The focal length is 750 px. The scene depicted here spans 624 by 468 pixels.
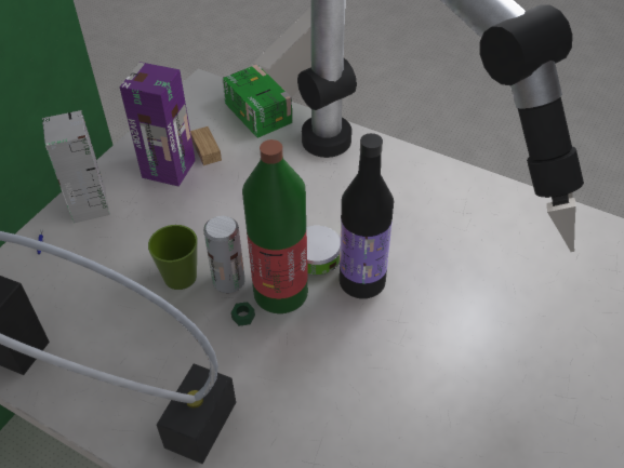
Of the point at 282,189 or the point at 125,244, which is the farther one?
the point at 125,244

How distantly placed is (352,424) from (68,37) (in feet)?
3.81

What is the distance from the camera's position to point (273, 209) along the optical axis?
39.52 inches

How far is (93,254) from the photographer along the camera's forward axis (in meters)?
1.26

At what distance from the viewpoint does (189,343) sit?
1.15 m

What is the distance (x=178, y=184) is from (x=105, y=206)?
0.14m

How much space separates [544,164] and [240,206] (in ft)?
1.92

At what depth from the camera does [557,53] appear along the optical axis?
2.900 ft

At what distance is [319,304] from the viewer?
3.909ft

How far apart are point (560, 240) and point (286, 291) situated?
19.17 inches

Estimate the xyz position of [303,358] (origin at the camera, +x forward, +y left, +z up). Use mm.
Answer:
(1125, 13, -187)

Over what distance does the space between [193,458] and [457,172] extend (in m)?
0.71

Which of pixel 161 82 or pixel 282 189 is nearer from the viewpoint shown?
pixel 282 189

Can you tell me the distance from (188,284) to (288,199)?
0.29 metres

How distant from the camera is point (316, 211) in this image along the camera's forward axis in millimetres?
1326

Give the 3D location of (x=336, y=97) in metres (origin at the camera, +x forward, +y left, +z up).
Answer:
(1.330, -0.044, 0.242)

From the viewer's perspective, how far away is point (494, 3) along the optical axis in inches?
35.29

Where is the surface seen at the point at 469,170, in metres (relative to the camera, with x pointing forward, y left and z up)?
(1.392, -0.293, 0.118)

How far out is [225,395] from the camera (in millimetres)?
1019

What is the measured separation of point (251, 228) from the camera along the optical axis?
3.451ft
